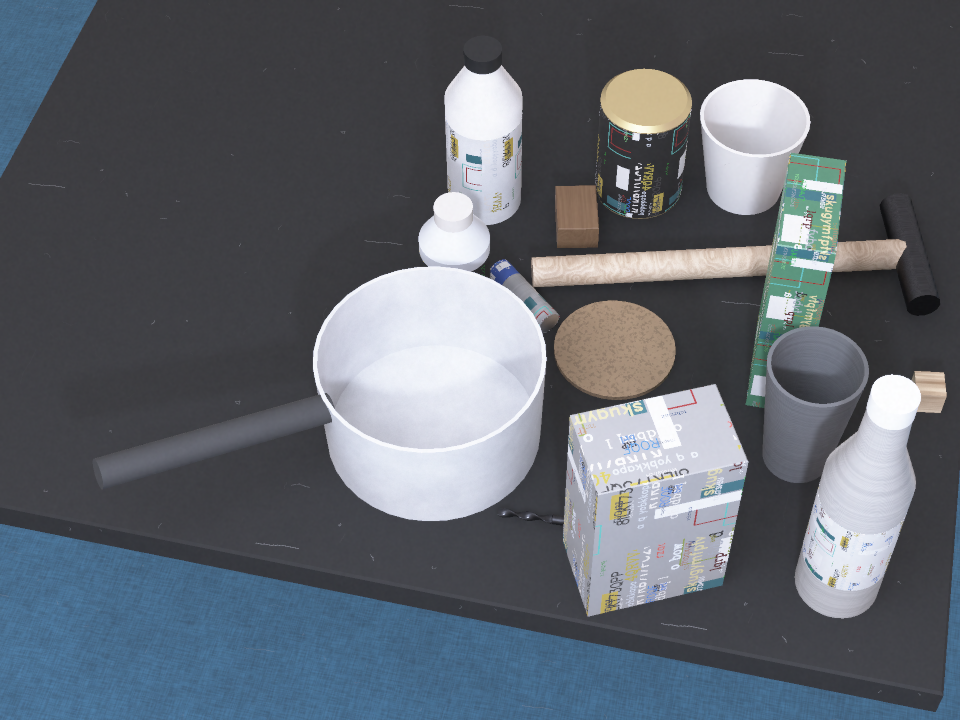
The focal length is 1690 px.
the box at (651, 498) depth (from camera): 3.6 ft
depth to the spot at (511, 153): 4.5 ft
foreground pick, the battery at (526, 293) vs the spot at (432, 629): the battery at (526, 293)
